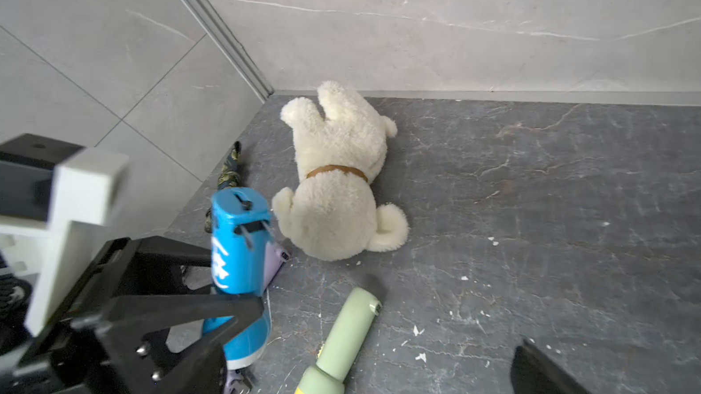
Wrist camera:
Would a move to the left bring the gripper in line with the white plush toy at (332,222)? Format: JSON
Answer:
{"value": true}
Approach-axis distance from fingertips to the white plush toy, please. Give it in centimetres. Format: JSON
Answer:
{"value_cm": 22.7}
